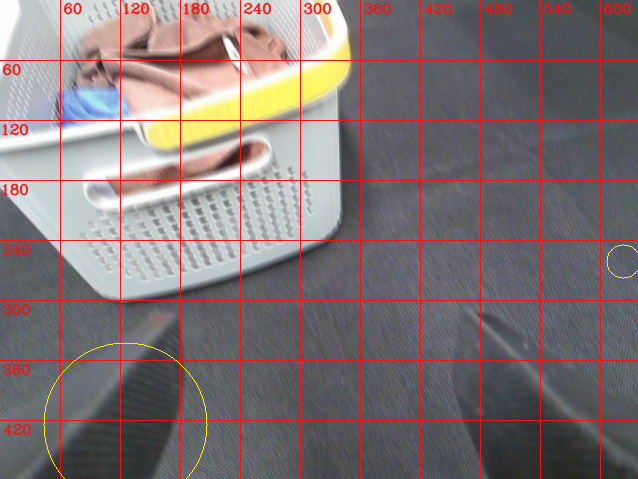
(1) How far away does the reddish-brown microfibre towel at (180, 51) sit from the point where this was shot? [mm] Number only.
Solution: 503
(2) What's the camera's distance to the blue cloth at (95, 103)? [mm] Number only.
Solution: 484
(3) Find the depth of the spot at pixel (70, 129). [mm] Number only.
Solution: 286
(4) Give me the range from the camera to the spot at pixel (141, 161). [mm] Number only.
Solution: 307
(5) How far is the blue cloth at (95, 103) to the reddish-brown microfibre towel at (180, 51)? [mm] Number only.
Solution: 99
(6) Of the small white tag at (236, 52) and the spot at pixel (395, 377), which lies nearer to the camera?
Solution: spot at pixel (395, 377)
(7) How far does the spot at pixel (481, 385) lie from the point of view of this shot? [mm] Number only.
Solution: 105
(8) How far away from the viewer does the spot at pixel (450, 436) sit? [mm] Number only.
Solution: 332
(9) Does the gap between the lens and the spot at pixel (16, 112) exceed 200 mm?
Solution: Yes.
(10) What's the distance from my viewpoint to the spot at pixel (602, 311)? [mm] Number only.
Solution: 379
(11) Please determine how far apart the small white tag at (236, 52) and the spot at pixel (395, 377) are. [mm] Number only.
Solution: 355
